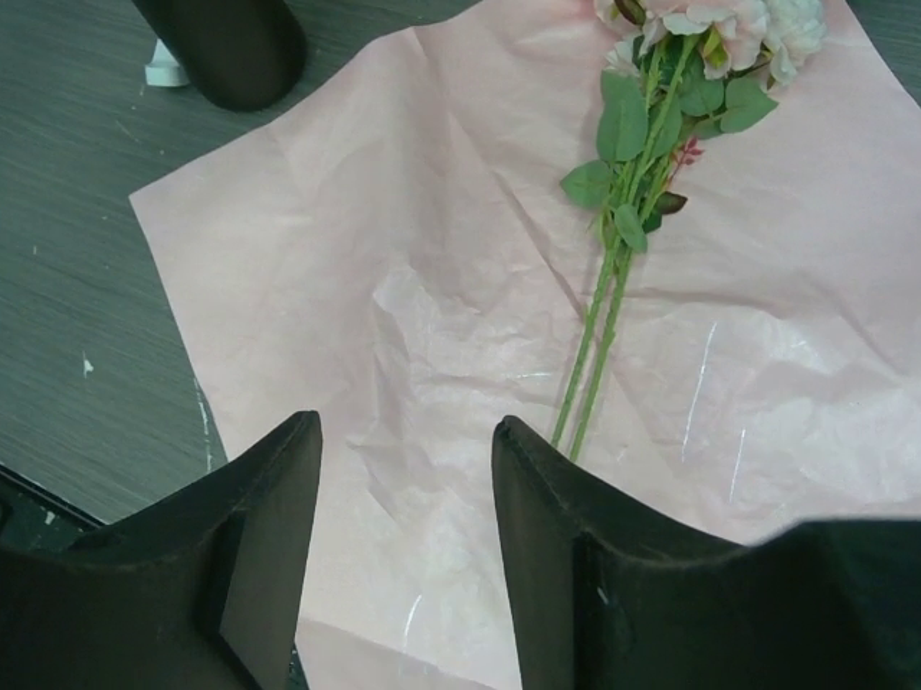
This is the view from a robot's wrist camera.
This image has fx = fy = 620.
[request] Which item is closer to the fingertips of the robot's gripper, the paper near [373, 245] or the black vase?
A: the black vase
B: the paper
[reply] B
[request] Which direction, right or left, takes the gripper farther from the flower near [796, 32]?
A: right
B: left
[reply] B
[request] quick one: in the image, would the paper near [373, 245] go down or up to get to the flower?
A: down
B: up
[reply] B
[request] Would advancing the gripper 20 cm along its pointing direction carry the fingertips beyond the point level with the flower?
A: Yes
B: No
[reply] B
